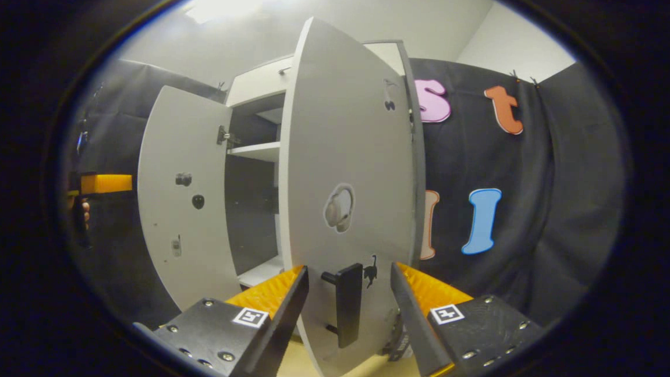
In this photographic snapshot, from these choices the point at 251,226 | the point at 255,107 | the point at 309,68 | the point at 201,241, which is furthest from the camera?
the point at 251,226

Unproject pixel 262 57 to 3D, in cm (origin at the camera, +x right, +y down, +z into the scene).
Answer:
(-62.3, -121.8, 110.1)

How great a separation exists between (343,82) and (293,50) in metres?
1.498

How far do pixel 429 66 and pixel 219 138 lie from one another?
894 millimetres

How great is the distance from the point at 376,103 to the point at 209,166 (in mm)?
427

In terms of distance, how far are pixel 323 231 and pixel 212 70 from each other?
153.4 centimetres

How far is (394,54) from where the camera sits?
331 mm

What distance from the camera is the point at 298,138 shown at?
0.486ft

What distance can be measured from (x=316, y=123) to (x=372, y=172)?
0.100 meters

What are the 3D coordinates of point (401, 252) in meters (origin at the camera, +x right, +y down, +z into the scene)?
(0.112, 0.125, 0.289)

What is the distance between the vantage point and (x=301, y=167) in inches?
5.92

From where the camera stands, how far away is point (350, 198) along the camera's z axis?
195 millimetres

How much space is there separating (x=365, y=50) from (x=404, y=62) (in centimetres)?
17.0

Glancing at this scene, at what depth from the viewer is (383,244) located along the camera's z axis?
24.4 centimetres

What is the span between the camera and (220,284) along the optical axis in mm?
399

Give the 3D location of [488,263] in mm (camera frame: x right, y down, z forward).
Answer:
(651, 369, 547)

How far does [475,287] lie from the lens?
1.858ft

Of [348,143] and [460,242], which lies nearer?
[348,143]

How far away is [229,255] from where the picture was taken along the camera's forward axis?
1.517ft

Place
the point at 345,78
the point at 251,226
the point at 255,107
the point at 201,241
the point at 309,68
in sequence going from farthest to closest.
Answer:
1. the point at 251,226
2. the point at 255,107
3. the point at 201,241
4. the point at 345,78
5. the point at 309,68

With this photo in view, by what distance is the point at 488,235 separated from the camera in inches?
21.45

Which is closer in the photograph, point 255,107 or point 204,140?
point 204,140

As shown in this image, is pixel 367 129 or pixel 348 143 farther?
pixel 367 129
